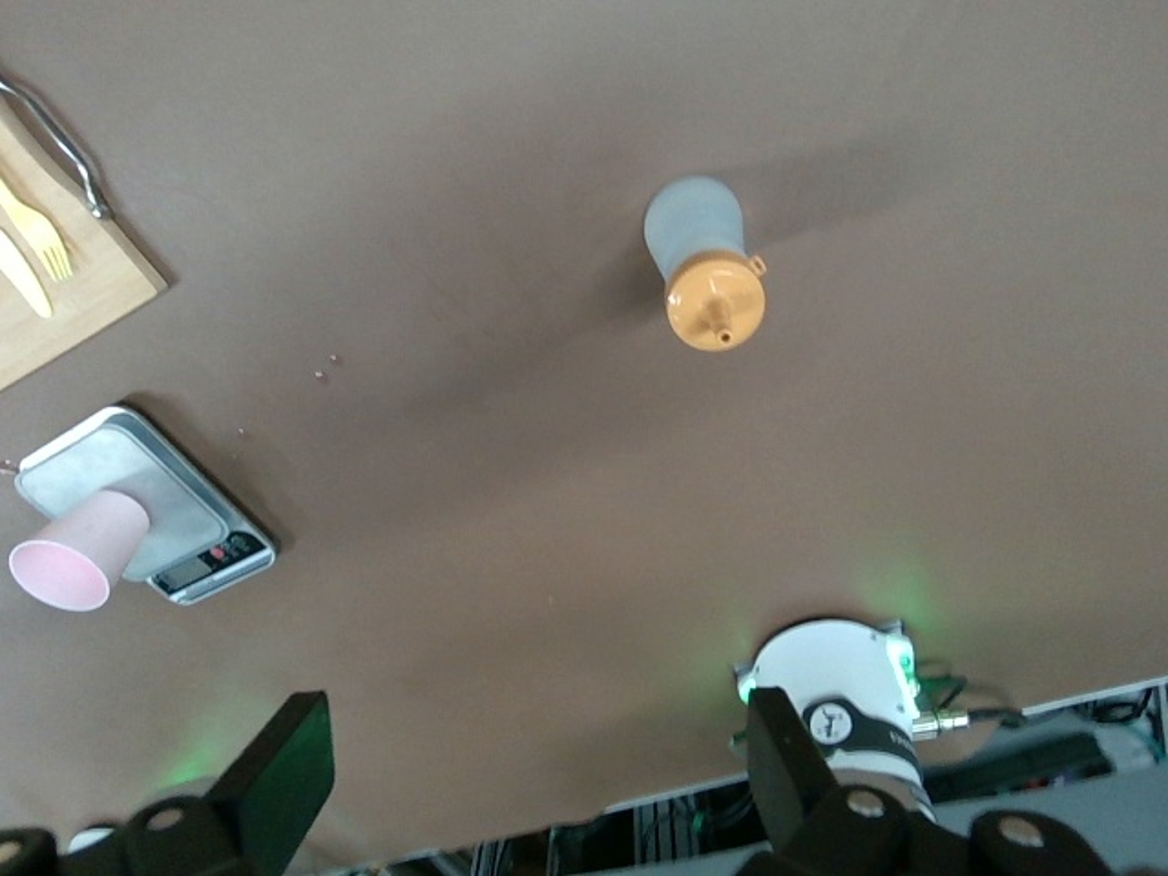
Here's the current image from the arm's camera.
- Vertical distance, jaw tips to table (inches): 17
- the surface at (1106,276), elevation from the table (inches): 0
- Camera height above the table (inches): 21
